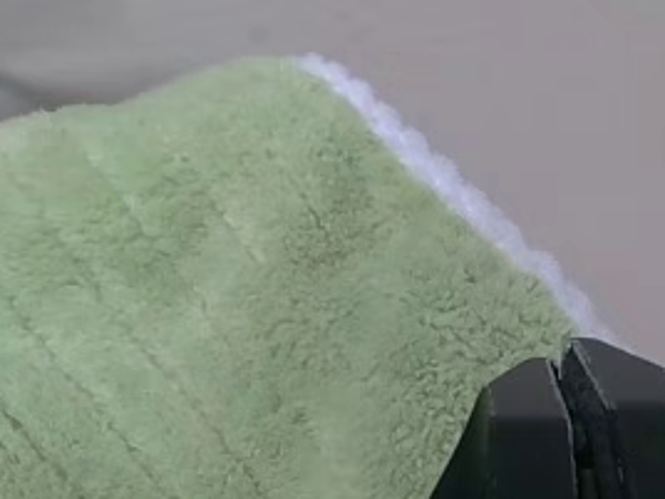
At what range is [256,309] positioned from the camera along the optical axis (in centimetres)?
14.1

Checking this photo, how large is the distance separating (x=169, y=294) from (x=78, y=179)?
0.034 meters

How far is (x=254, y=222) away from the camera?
154 mm

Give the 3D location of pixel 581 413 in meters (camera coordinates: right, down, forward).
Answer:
(0.020, 0.013, 0.077)

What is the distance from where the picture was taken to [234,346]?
0.137m

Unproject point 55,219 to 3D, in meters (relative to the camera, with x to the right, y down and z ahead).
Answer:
(-0.043, -0.004, 0.163)

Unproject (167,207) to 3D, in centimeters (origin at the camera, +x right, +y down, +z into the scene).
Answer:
(-2.5, -0.6, 15.9)

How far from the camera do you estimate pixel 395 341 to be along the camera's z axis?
0.133 meters

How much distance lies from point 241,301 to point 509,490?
0.263ft

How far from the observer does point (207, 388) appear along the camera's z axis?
13.3 cm

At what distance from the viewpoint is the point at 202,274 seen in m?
0.148

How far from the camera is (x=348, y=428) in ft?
0.410

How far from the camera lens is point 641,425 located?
0.234 ft

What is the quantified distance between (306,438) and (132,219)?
0.052m

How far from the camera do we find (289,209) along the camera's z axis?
6.10 inches
